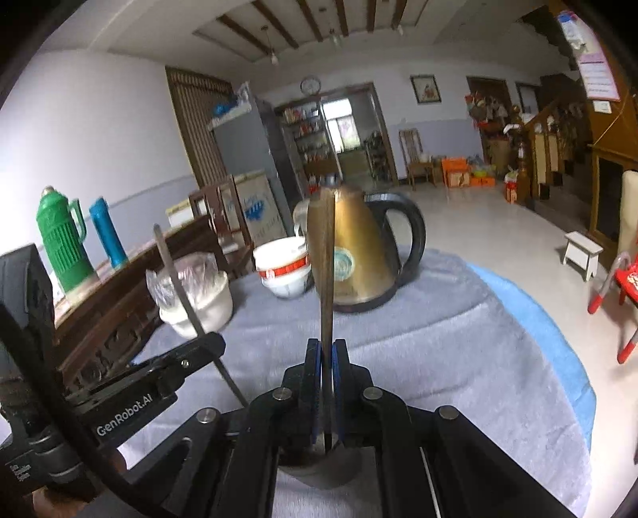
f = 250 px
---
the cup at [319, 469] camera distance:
0.144 metres.
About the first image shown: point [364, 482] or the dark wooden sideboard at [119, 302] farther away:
The dark wooden sideboard at [119, 302].
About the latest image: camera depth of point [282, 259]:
0.460 metres.
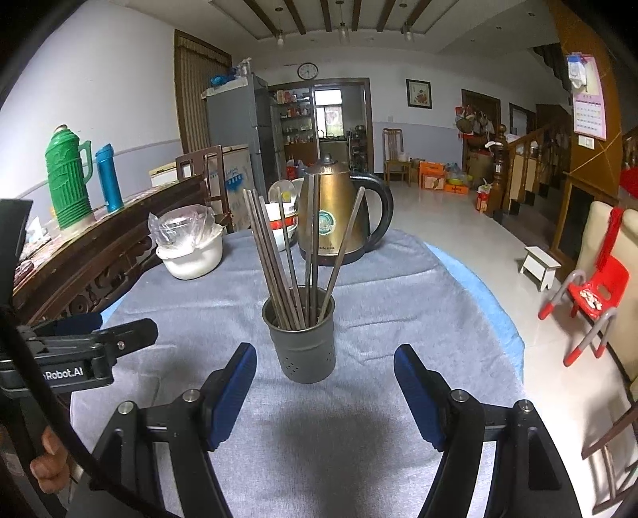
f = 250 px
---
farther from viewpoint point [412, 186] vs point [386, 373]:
Point [412, 186].
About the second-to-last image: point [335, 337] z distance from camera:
0.387 metres.
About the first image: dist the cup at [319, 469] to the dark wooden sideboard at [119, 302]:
0.616 metres.
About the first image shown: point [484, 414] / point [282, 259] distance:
0.411 metres.
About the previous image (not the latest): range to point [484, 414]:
0.198 metres.
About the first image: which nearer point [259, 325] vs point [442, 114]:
Point [259, 325].
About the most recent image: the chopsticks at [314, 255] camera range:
0.284 metres.
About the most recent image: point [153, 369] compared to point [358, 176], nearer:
Point [153, 369].
